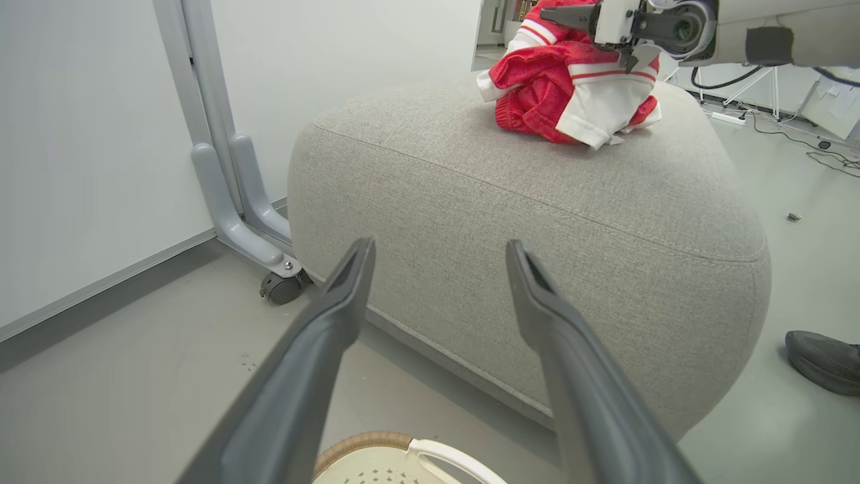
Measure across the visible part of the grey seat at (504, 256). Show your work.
True size ≈ 55.1 cm
Endpoints: (295, 250), (768, 264)
Size in pixels = sqrt((768 - 295)^2 + (264 - 250)^2) = 473 px
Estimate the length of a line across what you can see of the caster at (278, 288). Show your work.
True size ≈ 7.6 cm
Endpoints: (260, 290), (303, 287)
Size in pixels = sqrt((303 - 260)^2 + (290 - 287)^2) = 43 px
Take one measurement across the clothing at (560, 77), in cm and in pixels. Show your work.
True size ≈ 14.9 cm
Endpoints: (514, 36), (623, 132)
Size in pixels = sqrt((623 - 514)^2 + (132 - 36)^2) = 145 px
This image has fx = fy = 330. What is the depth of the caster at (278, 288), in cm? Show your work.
Distance from the camera = focal length * true size / size in pixels = 330 * 7.6 / 43 = 58.3 cm
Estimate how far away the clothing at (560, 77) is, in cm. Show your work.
Distance from the camera = focal length * true size / size in pixels = 330 * 14.9 / 145 = 33.9 cm
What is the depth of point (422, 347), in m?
0.460
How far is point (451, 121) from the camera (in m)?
0.390
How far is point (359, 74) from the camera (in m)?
0.809
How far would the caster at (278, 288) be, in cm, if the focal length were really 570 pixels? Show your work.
Distance from the camera = focal length * true size / size in pixels = 570 * 7.6 / 43 = 100.7 cm
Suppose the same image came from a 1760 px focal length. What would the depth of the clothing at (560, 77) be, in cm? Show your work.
Distance from the camera = focal length * true size / size in pixels = 1760 * 14.9 / 145 = 180.9 cm
